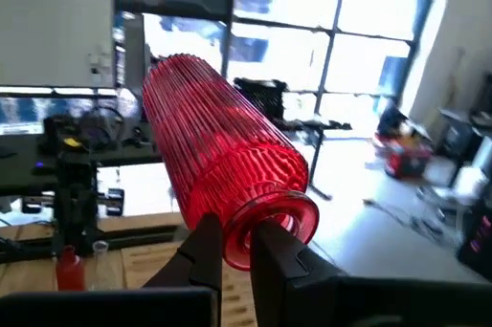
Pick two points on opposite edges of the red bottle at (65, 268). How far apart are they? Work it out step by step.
Actual span ≈ 6.1 cm
Endpoints: (55, 268), (83, 268)
Span in pixels = 83 - 55 = 28 px
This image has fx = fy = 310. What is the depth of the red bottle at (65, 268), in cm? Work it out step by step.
Depth = focal length * actual span / span in pixels = 310 * 6.1 / 28 = 67.5 cm
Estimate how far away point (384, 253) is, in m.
2.438
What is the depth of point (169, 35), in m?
3.572
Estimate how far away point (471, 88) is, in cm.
429.4
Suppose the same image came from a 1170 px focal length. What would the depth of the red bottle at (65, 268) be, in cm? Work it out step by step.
Depth = focal length * actual span / span in pixels = 1170 * 6.1 / 28 = 254.9 cm
